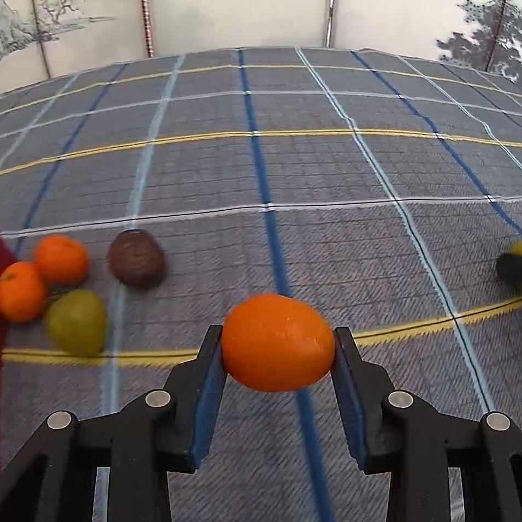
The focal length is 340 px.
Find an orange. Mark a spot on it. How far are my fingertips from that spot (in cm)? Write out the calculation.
Where the fingertips would meet: pixel (276, 334), depth ~ 13.1 cm
Orange: pixel (277, 342), depth ~ 10.0 cm
Ahead = object depth - fingertip depth = 10.0 - 13.1 = -3.1 cm
Right of the fingertips ~ 0.0 cm
Down from the fingertips ~ -0.6 cm
Total distance = sqrt(ahead**2 + right**2 + down**2) = sqrt((-3.1)**2 + 0.0**2 + (-0.6)**2) = 3.2 cm
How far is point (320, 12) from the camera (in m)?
0.744
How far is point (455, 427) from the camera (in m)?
0.064
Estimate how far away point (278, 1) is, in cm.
71.0
